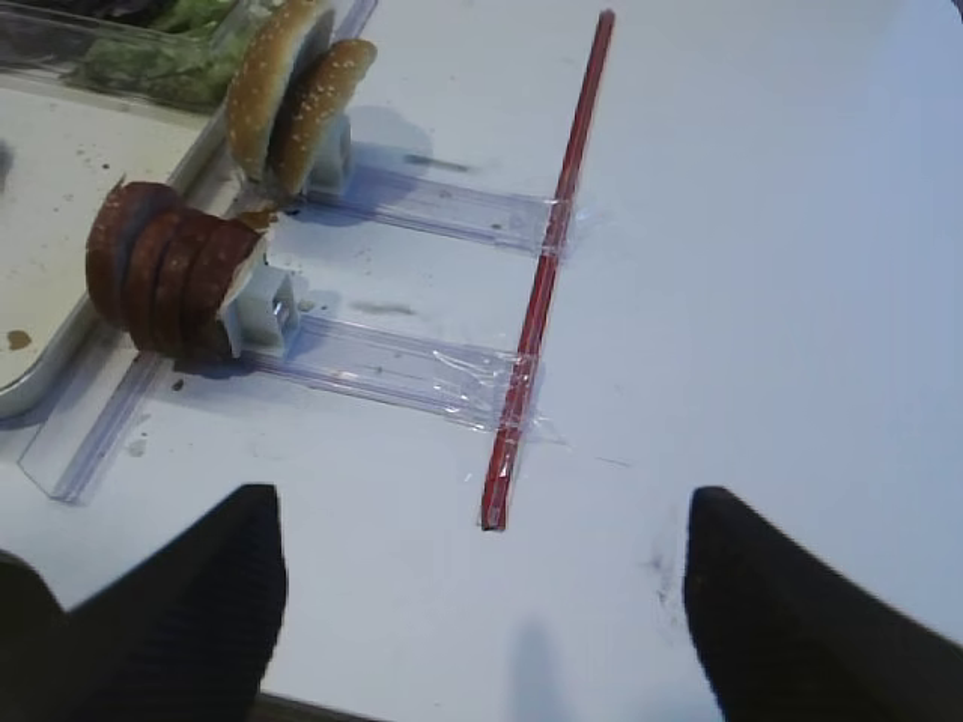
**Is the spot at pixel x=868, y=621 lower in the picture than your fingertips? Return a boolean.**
true

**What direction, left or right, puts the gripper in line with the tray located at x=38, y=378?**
left

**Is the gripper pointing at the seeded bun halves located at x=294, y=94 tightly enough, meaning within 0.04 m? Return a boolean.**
false

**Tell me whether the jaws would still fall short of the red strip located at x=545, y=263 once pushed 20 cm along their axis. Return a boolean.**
true

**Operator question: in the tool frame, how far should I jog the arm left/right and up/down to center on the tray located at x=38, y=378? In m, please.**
0.184 m to the left, then 0.054 m down

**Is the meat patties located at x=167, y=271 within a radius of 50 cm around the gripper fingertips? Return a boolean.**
true

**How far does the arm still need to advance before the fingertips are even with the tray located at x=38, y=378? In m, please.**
0.182 m

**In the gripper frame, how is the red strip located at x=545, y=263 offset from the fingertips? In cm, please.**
3.3 cm to the right, then 3.1 cm down, then 27.3 cm forward

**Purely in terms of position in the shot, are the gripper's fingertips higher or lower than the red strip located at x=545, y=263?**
lower

